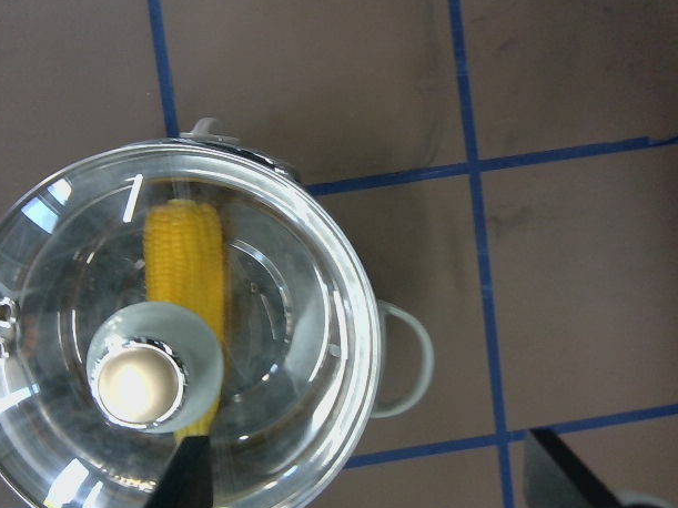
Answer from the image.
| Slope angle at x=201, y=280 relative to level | 20° |
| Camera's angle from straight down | 5° |
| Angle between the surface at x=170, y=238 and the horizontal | 7° |
